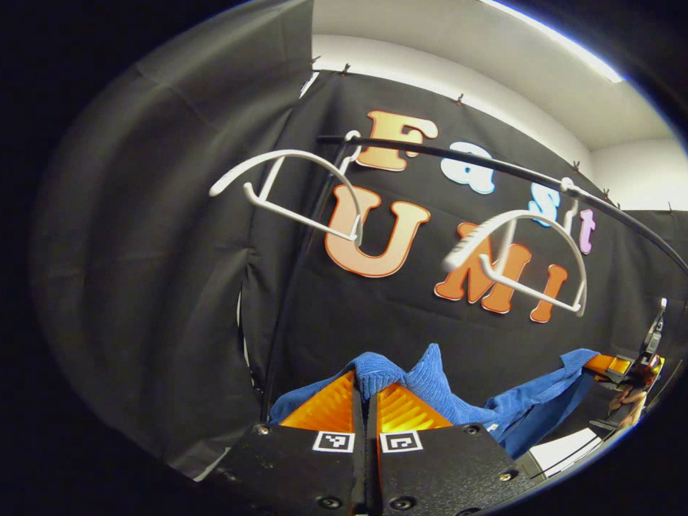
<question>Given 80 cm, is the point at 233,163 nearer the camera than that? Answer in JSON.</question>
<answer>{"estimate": true}</answer>
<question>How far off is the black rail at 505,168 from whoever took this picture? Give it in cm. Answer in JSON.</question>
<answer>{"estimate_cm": 20.3}</answer>
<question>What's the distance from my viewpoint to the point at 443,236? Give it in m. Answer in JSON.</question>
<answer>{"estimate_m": 0.701}</answer>
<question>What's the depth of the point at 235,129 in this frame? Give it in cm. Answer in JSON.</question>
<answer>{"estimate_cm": 48.0}</answer>
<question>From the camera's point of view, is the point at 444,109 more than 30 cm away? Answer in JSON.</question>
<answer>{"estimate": true}</answer>
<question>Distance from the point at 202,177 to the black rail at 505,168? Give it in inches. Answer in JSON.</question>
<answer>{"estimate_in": 23.4}</answer>
